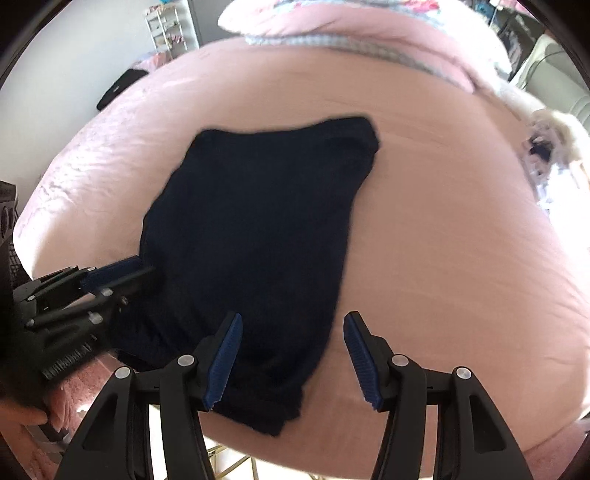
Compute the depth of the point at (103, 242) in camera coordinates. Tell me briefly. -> The point at (103, 242) sits about 210 mm away.
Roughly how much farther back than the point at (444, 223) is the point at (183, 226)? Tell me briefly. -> About 26 mm.
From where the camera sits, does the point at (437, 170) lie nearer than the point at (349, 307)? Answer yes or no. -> no
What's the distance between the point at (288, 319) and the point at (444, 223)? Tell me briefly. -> 161 mm
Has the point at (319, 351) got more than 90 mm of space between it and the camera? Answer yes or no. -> yes
